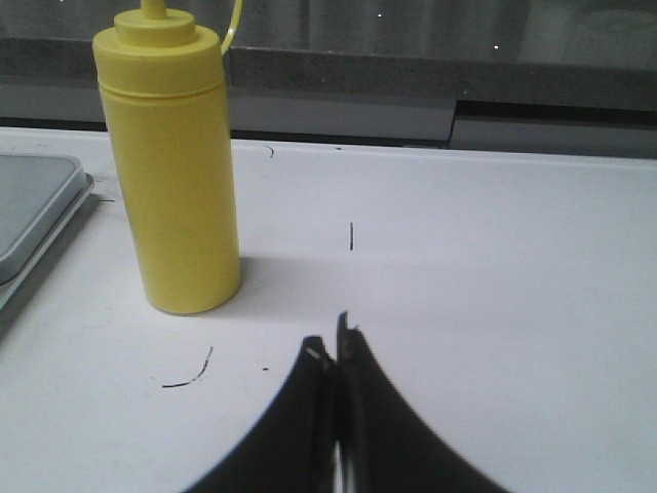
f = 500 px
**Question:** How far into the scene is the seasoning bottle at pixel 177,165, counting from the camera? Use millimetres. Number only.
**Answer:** 261

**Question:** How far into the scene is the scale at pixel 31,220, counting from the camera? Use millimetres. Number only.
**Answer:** 338

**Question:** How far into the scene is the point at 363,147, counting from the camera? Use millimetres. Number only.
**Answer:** 534

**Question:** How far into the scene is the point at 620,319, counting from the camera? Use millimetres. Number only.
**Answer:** 339

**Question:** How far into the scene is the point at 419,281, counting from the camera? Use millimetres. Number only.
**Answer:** 361

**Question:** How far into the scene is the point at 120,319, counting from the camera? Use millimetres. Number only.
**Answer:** 317

